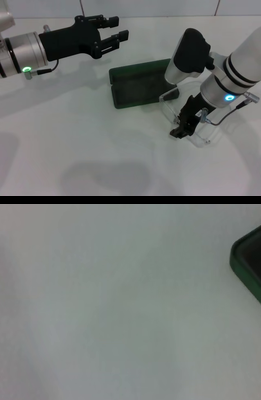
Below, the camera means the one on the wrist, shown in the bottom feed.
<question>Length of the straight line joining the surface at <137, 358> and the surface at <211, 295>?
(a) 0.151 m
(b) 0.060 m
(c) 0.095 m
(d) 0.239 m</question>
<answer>(b) 0.060 m</answer>
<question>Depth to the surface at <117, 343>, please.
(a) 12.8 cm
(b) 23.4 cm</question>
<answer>(b) 23.4 cm</answer>
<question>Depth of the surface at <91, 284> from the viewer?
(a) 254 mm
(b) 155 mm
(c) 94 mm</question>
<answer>(a) 254 mm</answer>
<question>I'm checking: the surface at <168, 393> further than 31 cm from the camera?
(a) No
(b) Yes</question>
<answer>(a) No</answer>
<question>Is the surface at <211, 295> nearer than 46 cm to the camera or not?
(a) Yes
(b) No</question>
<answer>(a) Yes</answer>
